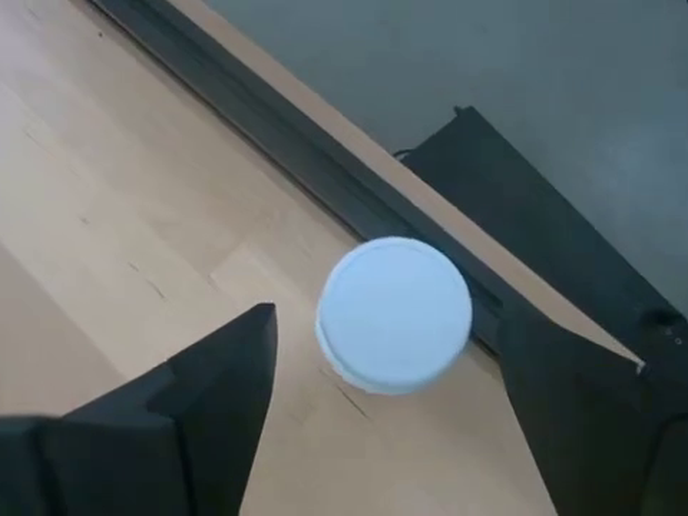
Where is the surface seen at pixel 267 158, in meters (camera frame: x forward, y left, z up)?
(0.182, 0.030, 0.039)

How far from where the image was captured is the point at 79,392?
162 mm

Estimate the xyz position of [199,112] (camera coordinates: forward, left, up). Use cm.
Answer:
(18.9, 5.9, 5.9)

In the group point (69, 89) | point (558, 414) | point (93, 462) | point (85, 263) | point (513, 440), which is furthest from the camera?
point (69, 89)

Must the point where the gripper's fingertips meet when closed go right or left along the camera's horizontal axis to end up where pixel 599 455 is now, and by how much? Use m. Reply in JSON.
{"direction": "right", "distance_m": 0.029}

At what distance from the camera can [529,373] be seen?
9.0cm

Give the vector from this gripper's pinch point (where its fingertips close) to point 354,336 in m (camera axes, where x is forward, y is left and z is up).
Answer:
(-0.013, 0.008, 0.002)

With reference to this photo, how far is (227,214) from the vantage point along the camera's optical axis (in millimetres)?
177

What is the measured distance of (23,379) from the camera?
16.4 cm

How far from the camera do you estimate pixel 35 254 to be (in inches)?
6.97

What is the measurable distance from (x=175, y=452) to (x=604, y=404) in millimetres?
61

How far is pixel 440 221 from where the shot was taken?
0.16m

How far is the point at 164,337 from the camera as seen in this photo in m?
0.17

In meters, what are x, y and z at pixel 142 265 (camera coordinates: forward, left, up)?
(0.173, 0.075, -0.003)

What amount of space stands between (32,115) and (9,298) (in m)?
0.08

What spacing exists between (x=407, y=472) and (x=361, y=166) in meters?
0.10

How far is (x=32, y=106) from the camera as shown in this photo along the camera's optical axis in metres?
0.19

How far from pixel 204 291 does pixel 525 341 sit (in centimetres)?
11.7

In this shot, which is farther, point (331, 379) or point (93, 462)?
point (331, 379)

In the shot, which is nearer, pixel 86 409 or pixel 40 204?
pixel 86 409

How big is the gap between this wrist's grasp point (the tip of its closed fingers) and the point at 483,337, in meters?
0.06

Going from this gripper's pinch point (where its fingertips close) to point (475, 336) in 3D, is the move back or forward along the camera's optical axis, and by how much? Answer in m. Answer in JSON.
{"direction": "forward", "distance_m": 0.051}

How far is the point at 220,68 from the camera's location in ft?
0.58

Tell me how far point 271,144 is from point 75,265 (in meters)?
0.09

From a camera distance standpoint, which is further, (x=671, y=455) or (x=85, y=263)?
(x=85, y=263)

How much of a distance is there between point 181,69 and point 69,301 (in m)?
0.10

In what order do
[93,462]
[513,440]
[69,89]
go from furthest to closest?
[69,89] > [513,440] > [93,462]
